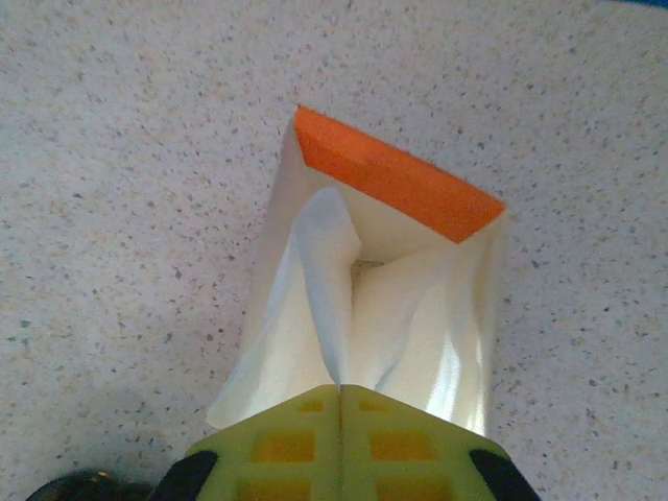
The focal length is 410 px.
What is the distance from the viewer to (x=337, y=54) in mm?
245

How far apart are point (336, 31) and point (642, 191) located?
20.4 cm

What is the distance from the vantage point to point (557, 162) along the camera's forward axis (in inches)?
9.28

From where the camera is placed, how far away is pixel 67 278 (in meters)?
0.208

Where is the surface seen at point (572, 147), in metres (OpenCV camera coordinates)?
(0.139, -0.063, 0.238)

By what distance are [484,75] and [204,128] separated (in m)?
0.170

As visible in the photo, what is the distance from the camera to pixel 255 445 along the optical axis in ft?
0.221

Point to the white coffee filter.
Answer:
(313, 303)

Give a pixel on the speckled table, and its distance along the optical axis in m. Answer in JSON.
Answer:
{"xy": [125, 157], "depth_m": 0.224}

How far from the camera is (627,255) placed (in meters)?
0.225

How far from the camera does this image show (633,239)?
0.228 m

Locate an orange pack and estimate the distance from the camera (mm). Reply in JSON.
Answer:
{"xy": [391, 183], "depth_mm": 90}

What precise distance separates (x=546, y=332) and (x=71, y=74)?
0.301m

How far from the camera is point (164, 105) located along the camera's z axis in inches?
9.12

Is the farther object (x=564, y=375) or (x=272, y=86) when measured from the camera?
(x=272, y=86)

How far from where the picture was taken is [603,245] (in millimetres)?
226

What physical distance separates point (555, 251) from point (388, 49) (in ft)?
0.503

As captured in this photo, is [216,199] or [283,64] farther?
[283,64]

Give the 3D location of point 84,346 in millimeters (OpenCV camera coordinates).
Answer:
(-125, 45, 201)
